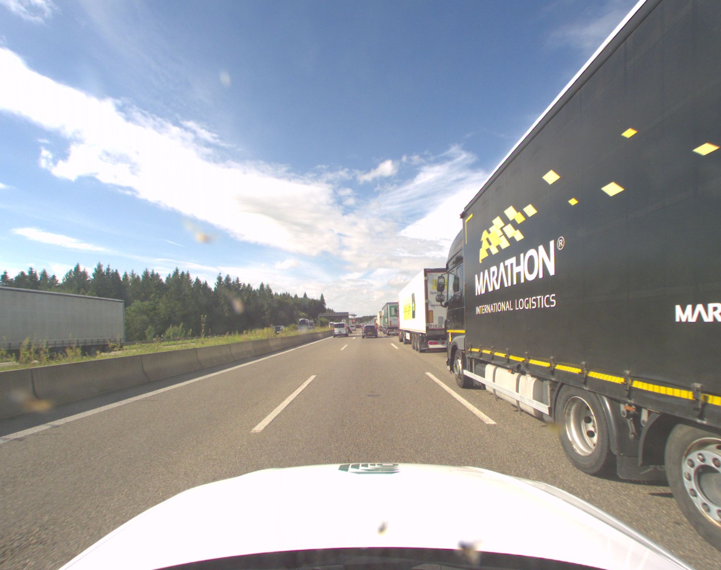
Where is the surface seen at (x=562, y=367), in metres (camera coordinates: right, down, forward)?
(2.34, 0.94, 4.13)

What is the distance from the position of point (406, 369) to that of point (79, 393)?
878 centimetres

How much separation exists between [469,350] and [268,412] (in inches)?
161

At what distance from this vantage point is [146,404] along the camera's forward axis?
7277 mm

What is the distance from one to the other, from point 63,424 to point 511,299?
24.0ft

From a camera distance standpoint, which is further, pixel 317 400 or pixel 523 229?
pixel 317 400

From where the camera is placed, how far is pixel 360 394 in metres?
7.83

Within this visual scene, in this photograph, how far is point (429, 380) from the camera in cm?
955

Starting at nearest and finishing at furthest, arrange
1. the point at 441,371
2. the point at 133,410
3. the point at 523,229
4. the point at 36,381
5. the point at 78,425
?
the point at 523,229 < the point at 78,425 < the point at 133,410 < the point at 36,381 < the point at 441,371

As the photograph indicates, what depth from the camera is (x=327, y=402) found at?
7.21m

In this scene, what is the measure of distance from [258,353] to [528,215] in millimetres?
19147

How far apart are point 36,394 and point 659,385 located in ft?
32.5

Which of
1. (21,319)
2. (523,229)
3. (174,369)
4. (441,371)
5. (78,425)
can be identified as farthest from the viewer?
(21,319)

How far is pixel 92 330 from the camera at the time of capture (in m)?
24.0

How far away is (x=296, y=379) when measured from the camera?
10408mm

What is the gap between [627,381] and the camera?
2.89 meters

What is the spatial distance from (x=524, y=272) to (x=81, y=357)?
1176 centimetres

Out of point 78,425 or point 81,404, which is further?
point 81,404

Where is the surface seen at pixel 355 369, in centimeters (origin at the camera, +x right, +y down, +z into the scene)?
(-15, 289, 1243)

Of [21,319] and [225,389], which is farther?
[21,319]

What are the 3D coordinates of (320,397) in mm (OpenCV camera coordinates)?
(-832, 2365, 7599)

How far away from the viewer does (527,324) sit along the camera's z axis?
15.5ft

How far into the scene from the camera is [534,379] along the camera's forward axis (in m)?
4.76
